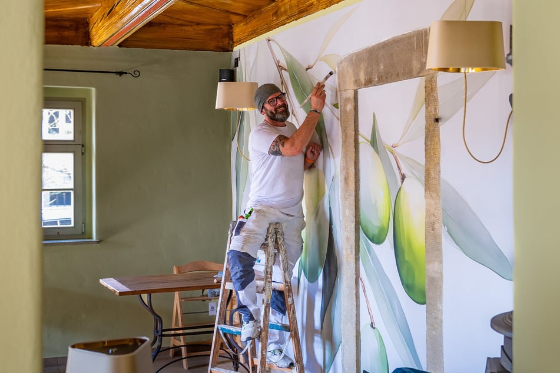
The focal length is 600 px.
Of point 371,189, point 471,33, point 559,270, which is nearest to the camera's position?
point 559,270

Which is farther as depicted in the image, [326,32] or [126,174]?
[126,174]

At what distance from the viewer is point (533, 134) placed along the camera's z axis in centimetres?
186

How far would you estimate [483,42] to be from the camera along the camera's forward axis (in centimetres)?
243

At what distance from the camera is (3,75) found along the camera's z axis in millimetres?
856

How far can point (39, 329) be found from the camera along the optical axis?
90 centimetres

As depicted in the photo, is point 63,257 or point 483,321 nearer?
point 483,321

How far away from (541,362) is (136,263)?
4.58 meters

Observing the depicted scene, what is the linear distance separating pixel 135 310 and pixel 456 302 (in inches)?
148

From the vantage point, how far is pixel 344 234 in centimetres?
395

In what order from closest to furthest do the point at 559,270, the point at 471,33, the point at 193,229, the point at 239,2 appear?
the point at 559,270, the point at 471,33, the point at 239,2, the point at 193,229

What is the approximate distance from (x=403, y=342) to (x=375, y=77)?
60.8 inches

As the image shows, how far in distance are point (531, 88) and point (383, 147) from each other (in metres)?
1.70

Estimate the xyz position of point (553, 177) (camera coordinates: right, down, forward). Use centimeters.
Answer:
(81, -3, 179)

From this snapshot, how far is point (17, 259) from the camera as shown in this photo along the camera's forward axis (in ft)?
2.87

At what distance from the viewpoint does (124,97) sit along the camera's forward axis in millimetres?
5812

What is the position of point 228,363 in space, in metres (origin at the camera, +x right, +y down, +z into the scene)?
(-0.48, 1.65, 5.64)

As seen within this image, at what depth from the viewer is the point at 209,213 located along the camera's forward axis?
20.1ft

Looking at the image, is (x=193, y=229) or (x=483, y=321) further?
(x=193, y=229)

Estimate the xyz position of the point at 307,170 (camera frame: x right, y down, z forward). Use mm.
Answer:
(204, -119, 4457)

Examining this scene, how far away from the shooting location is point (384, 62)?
350 cm

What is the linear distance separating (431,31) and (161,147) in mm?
3867

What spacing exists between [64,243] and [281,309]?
7.96 ft
